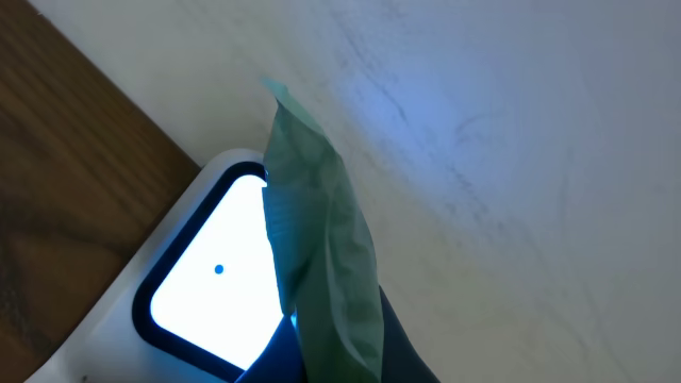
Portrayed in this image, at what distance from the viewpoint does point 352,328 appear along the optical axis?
0.073 metres

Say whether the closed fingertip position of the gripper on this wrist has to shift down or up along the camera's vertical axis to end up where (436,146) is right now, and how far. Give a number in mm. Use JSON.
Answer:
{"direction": "up", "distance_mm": 59}

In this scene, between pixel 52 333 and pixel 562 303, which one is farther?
pixel 562 303

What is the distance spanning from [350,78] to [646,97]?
137mm

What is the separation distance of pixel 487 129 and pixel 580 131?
0.043m

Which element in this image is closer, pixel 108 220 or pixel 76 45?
pixel 108 220

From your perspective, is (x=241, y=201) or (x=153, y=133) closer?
(x=241, y=201)

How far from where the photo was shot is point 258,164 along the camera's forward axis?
0.168m

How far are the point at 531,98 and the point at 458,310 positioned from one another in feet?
0.560

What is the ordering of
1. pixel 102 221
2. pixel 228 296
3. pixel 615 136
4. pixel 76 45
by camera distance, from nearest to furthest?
pixel 228 296 < pixel 615 136 < pixel 102 221 < pixel 76 45

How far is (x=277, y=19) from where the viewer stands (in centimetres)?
17.9

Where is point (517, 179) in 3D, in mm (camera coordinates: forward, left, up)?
(192, -101, 6)

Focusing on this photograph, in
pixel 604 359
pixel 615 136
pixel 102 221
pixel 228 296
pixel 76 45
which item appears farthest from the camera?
pixel 604 359

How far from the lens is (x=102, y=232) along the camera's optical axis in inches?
7.40

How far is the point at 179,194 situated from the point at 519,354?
0.952ft

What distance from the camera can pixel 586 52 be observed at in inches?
5.92

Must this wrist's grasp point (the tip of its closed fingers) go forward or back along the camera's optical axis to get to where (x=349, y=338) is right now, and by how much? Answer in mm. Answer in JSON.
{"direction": "back", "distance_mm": 25}

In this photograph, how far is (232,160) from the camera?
161 millimetres

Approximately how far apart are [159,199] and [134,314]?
11.1 centimetres

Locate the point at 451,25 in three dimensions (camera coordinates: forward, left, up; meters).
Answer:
(0.158, -0.053, 0.076)

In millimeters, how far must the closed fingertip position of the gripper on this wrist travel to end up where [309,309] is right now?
21

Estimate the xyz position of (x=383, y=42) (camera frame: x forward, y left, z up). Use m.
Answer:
(0.170, -0.023, 0.073)

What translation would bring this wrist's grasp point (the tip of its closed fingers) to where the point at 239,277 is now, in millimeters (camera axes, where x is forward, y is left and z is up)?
(56, 42, -3)

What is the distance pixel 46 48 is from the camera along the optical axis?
20.8 centimetres

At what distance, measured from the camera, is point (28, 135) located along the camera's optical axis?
0.595 ft

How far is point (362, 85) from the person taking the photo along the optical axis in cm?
18.6

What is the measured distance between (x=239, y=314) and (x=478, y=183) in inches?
5.74
